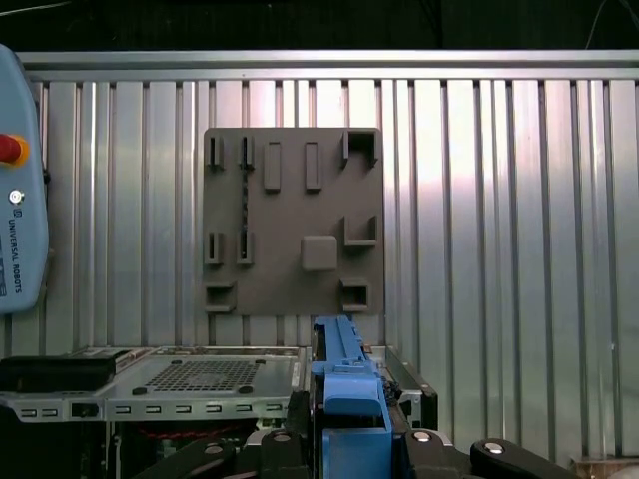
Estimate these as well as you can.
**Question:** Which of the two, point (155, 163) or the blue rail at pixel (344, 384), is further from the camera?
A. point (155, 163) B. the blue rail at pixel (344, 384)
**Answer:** A. point (155, 163)

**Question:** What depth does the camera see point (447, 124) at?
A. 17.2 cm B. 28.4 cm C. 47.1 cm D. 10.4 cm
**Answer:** C. 47.1 cm

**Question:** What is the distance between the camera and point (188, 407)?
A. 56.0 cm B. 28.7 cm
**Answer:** B. 28.7 cm

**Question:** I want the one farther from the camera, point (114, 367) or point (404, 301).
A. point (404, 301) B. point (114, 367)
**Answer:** A. point (404, 301)

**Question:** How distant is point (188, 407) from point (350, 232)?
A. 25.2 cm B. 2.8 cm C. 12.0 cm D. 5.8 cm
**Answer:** A. 25.2 cm

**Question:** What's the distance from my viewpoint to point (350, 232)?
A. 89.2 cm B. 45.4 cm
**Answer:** B. 45.4 cm

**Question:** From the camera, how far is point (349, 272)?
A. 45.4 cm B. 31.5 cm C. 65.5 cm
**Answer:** A. 45.4 cm

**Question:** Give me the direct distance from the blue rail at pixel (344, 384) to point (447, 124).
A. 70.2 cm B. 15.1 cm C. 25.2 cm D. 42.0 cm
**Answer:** D. 42.0 cm

